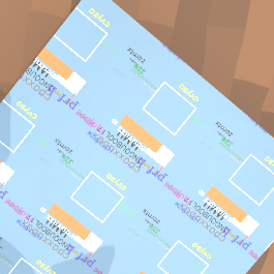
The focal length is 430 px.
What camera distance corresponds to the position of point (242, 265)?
0.786 feet

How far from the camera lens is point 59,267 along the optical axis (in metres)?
0.23

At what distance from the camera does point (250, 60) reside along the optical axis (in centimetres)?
25.8

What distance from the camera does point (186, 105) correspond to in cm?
23.3

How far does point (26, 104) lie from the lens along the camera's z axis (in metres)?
0.22

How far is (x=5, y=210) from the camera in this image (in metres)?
0.22

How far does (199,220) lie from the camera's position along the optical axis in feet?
0.77
